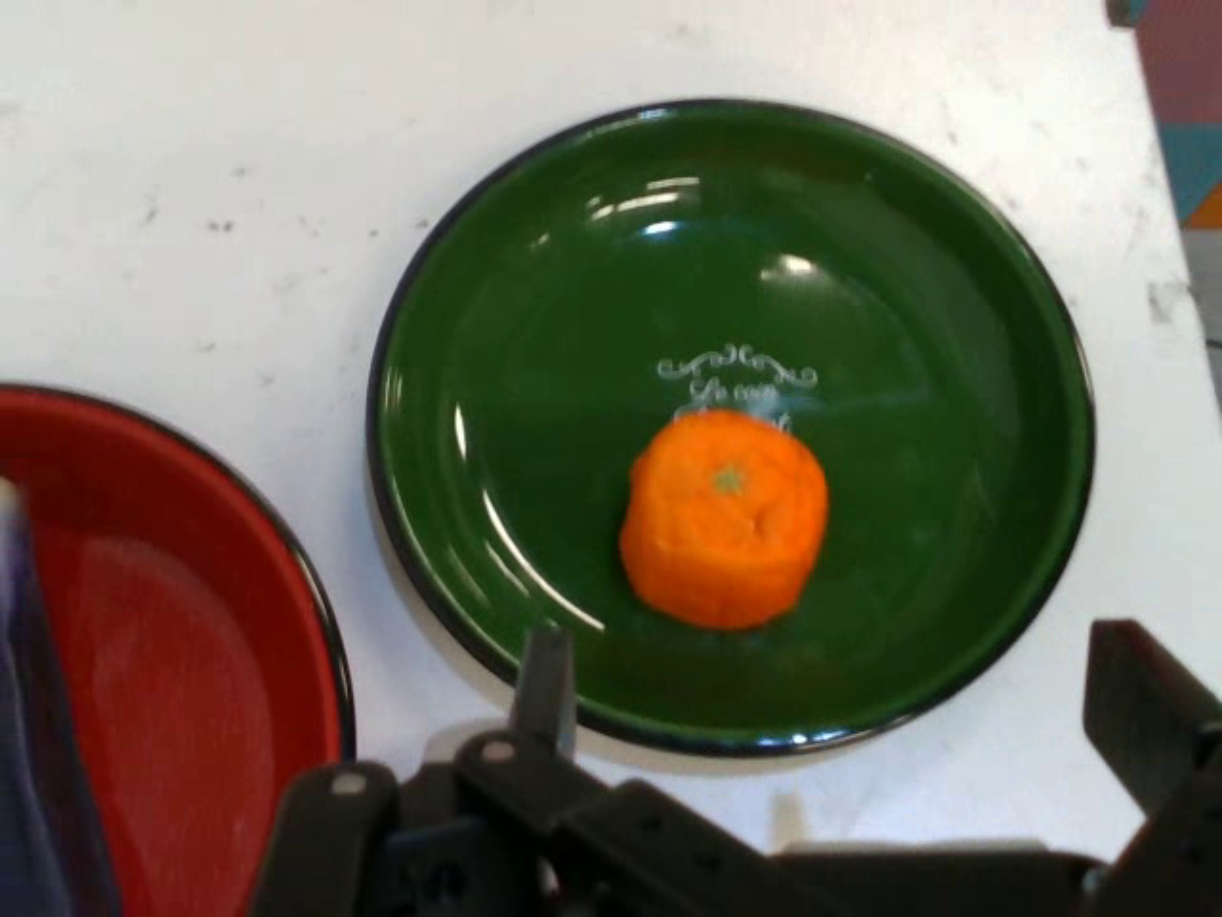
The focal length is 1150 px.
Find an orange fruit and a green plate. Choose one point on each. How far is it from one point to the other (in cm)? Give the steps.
Orange fruit: at (726, 516), depth ≈ 32.6 cm
Green plate: at (915, 266), depth ≈ 40.1 cm
Difference across the image ≈ 11.0 cm
Depth difference = 40.1 − 32.6 = 7.5 cm
Total distance = √(difference across the image² + depth difference²) = √(11.0² + 7.5²) = 13.3 cm
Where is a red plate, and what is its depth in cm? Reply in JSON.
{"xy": [172, 709], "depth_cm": 35.1}
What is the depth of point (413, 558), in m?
0.339
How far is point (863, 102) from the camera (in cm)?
44.0
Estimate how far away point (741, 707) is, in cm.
34.2
